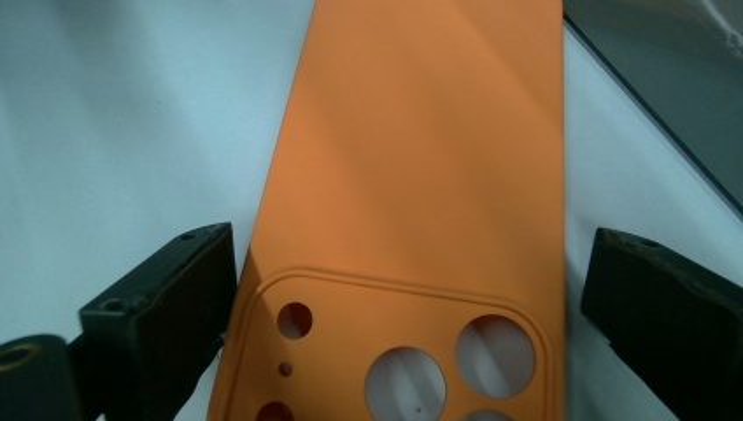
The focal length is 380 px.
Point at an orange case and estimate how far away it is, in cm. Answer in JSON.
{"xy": [405, 244], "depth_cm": 9.0}
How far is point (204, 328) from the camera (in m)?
0.07
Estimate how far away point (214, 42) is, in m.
0.13
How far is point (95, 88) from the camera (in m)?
0.12
